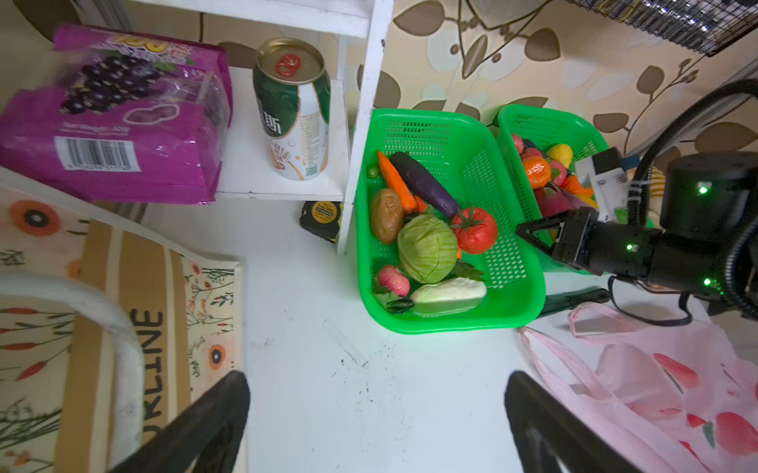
Is the small can near (x=290, y=77) too wide to go between the gripper's fingers at their full opening of 0.1 meters?
A: Yes B: No
B: No
To reach the brown potato near (x=385, y=212), which vertical direction in the picture must the white rack near (x=359, y=18) travel?
A: down B: up
A: down
To reach the brown potato near (x=385, y=212), which is stationary, would the small can near (x=290, y=77) move closer to the camera or farther from the camera?
A: farther B: closer
A: farther
Regarding the picture, is the small can near (x=290, y=77) down or up from the brown potato near (x=385, y=212)?
A: up B: down
A: up
If the robot picked up the white rack near (x=359, y=18) and carried it to the brown potato near (x=385, y=212), would that object end up farther from the camera or closer to it than where it started?
A: closer B: farther
B: farther
